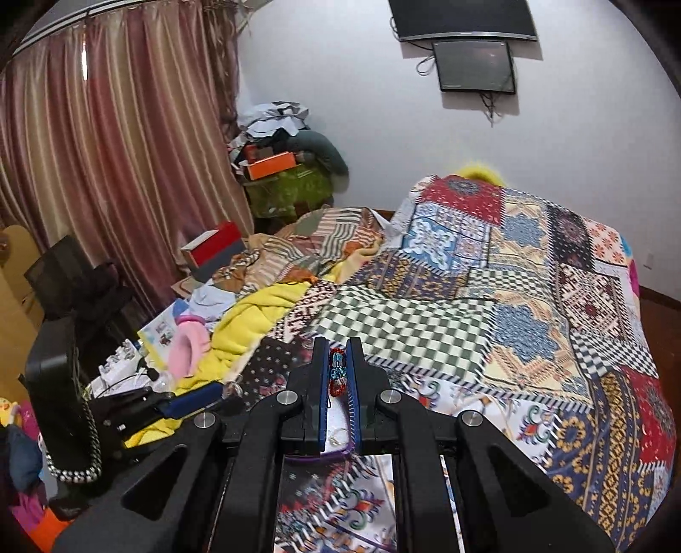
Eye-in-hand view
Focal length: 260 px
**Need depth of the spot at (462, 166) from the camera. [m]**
Around 1.23 m.

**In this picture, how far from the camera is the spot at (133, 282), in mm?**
It's 1348 mm away.

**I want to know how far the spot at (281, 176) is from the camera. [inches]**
I'd say 57 in.

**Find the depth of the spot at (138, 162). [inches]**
Around 47 in.

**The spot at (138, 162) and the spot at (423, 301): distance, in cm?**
I'd say 178 cm.

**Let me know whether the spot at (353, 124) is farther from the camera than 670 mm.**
yes

